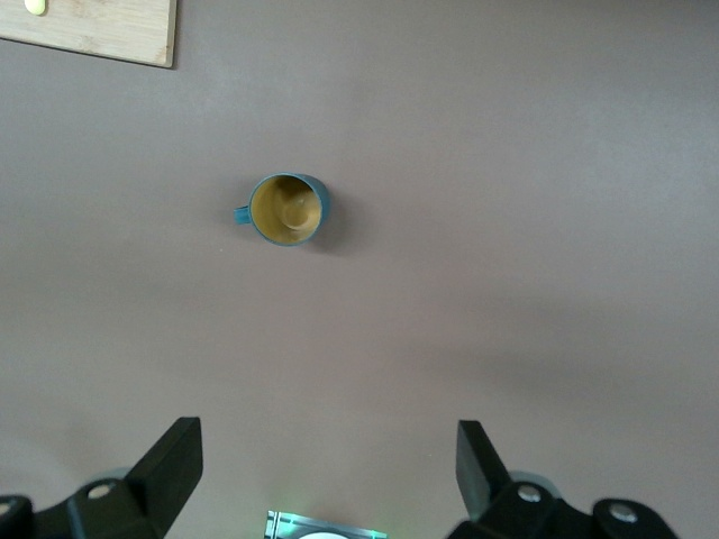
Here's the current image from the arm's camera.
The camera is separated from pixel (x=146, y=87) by 0.546 meters.
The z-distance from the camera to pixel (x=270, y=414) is 0.644 meters.
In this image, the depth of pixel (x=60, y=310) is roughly 0.623 meters.
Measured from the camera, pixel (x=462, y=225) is 0.565 meters away.
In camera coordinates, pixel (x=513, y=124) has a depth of 0.533 meters.
